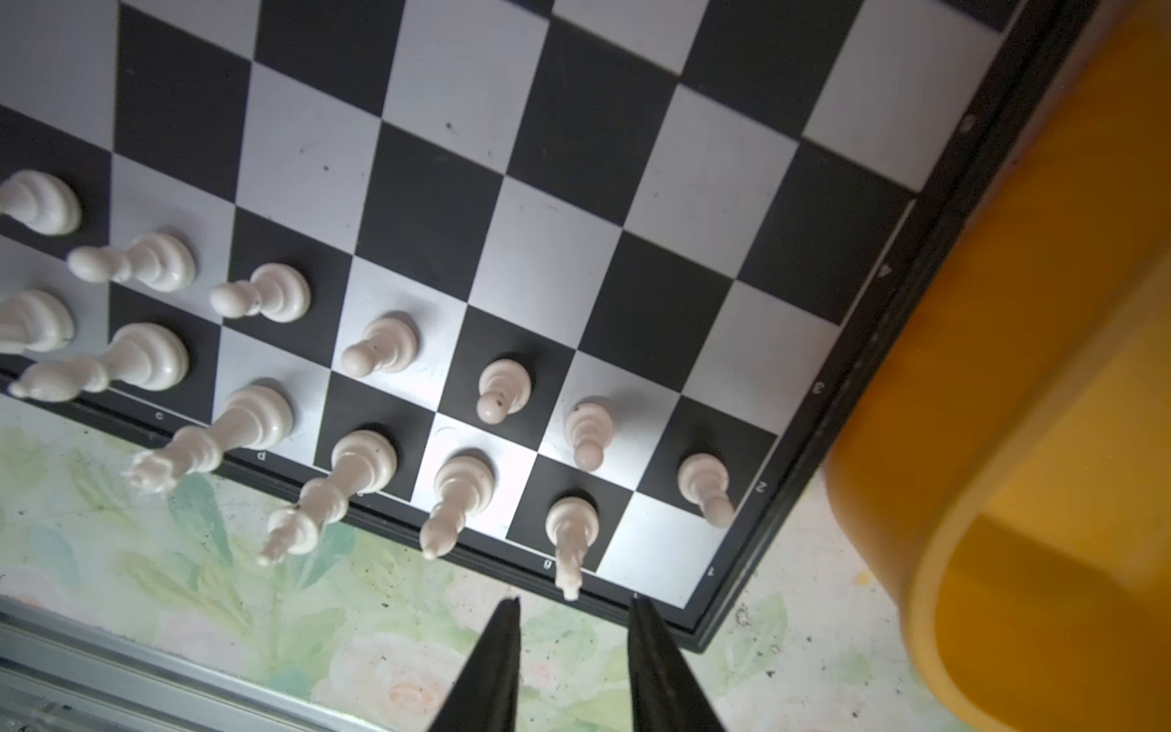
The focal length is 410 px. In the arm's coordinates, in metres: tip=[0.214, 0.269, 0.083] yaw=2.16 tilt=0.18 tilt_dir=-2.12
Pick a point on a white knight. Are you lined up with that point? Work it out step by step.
White knight: at (569, 526)
Going straight down, the gripper lands at: (575, 542)
Offset right in the image: about -0.002 m
Offset up in the image: about -0.002 m
Image right, in the arm's axes = (cos(yaw), sin(yaw)) = (cos(2.16), sin(2.16)) = (-0.556, 0.831)
Image up, in the arm's axes = (-sin(yaw), cos(yaw)) = (-0.831, -0.556)
Move = offset right * image right + offset up * image up = -0.002 * (-0.556, 0.831) + (-0.002) * (-0.831, -0.556) = (0.003, -0.001) m
New position = tip + move = (0.214, 0.269) + (0.003, -0.001) = (0.217, 0.268) m
Length of the move = sqrt(0.003^2 + (-0.001)^2) = 0.003 m
Lined up (within 0.02 m)? 0.003 < 0.02, so yes
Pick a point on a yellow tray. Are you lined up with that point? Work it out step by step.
Yellow tray: at (1046, 380)
Going straight down, the gripper lands at: (575, 542)
Offset right in the image: about 0.094 m
Offset up in the image: about 0.054 m
Image right, in the arm's axes = (cos(yaw), sin(yaw)) = (cos(2.16), sin(2.16)) = (-0.556, 0.831)
Image up, in the arm's axes = (-sin(yaw), cos(yaw)) = (-0.831, -0.556)
Move = offset right * image right + offset up * image up = 0.094 * (-0.556, 0.831) + 0.054 * (-0.831, -0.556) = (-0.097, 0.048) m
New position = tip + move = (0.214, 0.269) + (-0.097, 0.048) = (0.117, 0.317) m
Length of the move = sqrt((-0.097)^2 + 0.048^2) = 0.108 m
Lined up (within 0.02 m)? 0.108 >= 0.02, so no
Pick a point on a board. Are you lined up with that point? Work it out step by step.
Board: at (697, 221)
Going straight down, the gripper lands at: (575, 542)
Offset right in the image: about 0.033 m
Offset up in the image: about 0.083 m
Image right, in the arm's axes = (cos(yaw), sin(yaw)) = (cos(2.16), sin(2.16)) = (-0.556, 0.831)
Image up, in the arm's axes = (-sin(yaw), cos(yaw)) = (-0.831, -0.556)
Move = offset right * image right + offset up * image up = 0.033 * (-0.556, 0.831) + 0.083 * (-0.831, -0.556) = (-0.087, -0.019) m
New position = tip + move = (0.214, 0.269) + (-0.087, -0.019) = (0.127, 0.250) m
Length of the move = sqrt((-0.087)^2 + (-0.019)^2) = 0.089 m
Lined up (within 0.02 m)? 0.089 >= 0.02, so no
